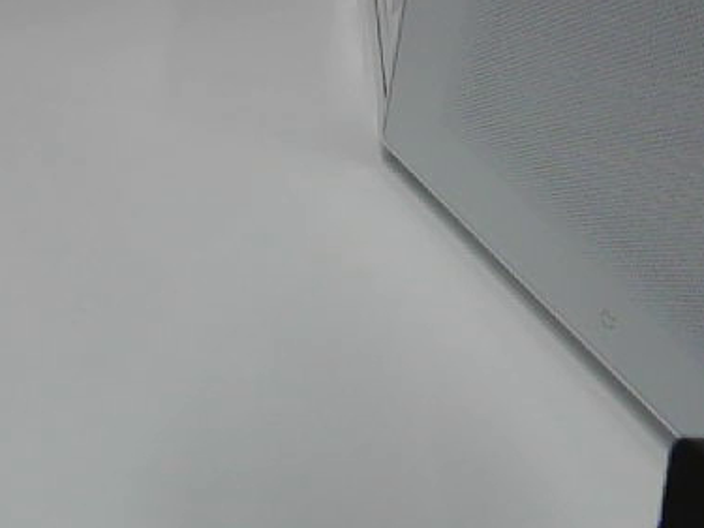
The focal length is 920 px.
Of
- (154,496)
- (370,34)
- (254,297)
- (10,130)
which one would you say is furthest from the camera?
(370,34)

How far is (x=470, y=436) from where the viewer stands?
40.3 cm

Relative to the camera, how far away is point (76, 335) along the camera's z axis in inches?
16.48

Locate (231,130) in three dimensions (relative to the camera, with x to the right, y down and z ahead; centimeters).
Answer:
(-6.9, -7.7, 53.1)

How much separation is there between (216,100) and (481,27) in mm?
186

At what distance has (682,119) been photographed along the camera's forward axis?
34.7cm

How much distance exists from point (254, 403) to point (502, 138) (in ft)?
0.554

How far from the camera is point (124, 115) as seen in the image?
1.746 feet

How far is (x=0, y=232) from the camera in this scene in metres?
0.459

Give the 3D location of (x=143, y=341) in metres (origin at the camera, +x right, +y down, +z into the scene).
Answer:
(-0.095, 0.035, 0.420)

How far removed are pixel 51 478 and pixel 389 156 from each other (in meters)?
0.260

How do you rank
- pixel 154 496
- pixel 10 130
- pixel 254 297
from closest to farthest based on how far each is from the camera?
pixel 154 496 < pixel 254 297 < pixel 10 130

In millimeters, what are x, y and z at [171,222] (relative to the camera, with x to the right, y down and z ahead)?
(-93, -21, 475)

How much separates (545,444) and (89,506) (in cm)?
19.2

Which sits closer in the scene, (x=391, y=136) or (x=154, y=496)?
(x=154, y=496)

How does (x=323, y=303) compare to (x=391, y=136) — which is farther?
(x=391, y=136)

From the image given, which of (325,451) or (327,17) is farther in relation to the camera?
(327,17)

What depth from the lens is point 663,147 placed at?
0.359m

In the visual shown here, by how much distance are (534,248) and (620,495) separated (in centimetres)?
12.0

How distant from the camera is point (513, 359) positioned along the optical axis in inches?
17.13

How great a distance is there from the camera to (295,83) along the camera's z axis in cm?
56.7

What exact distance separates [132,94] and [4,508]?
0.272 m

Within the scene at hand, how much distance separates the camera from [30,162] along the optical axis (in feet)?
1.629
